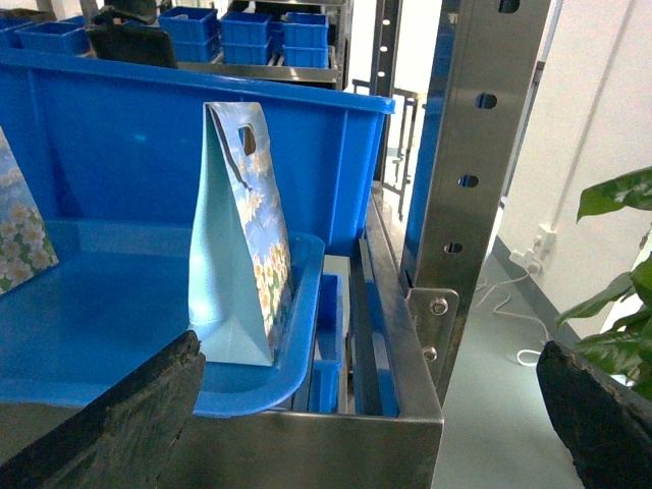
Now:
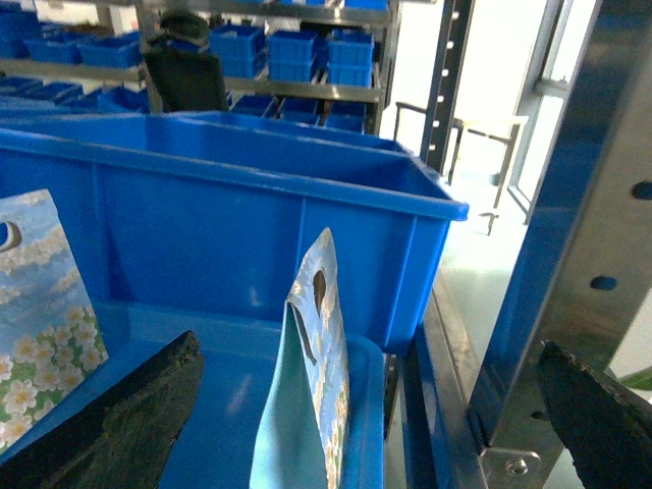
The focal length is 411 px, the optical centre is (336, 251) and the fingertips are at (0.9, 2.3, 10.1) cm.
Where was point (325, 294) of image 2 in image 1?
[255, 151]
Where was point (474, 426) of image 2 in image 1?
[402, 281]
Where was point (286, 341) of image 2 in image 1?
[207, 145]
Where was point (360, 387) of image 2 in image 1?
[302, 266]
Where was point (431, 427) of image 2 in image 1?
[366, 279]
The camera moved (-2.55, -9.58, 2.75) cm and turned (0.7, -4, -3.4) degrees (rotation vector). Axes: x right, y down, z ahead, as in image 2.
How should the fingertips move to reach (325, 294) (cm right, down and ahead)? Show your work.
In image 1: (255, 151)
Lens distortion: small
Without the rotation = (255, 151) rotated by (-0.7, 4, 3.4) degrees = (290, 154)
Disparity in y = 154 - 294 = -140 px
Pixels from centre = 154 - 251 = -97 px
Depth = (focal length * move down - pixels from centre * move ahead) / disparity = (411 * (-9.58) - (-97) * 2.75) / (-140) = (-3937.38 - (-266.75)) / (-140) = -3670.63 / (-140) = 26.2 cm
Right of the camera = (x - centre x) * depth / focal length = (325 - 336) * 26.2 / 411 = -0.7 cm
Down from the camera = (y - centre y) * depth / focal length = (294 - 251) * 26.2 / 411 = 2.7 cm
From the fingertips = (right, down, depth) - fingertips = (-0.7, 2.7, 26.2) - (0.9, 2.3, 10.1) = (-1.6, 0.4, 16.1) cm
If I closed now, would that point be between the fingertips? no
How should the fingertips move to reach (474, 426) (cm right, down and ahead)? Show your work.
In image 1: (402, 281)
Lens distortion: small
Without the rotation = (402, 281) rotated by (-0.7, 4, 3.4) degrees = (430, 291)
Disparity in y = 291 - 426 = -135 px
Pixels from centre = 291 - 251 = 40 px
Depth = (focal length * move down - pixels from centre * move ahead) / disparity = (411 * (-9.58) - 40 * 2.75) / (-135) = (-3937.38 - 110) / (-135) = -4047.38 / (-135) = 30.0 cm
Right of the camera = (x - centre x) * depth / focal length = (474 - 336) * 30.0 / 411 = 10.1 cm
Down from the camera = (y - centre y) * depth / focal length = (426 - 251) * 30.0 / 411 = 12.8 cm
From the fingertips = (right, down, depth) - fingertips = (10.1, 12.8, 30.0) - (0.9, 2.3, 10.1) = (9.2, 10.5, 19.9) cm
If I closed now, would that point be between the fingertips? no
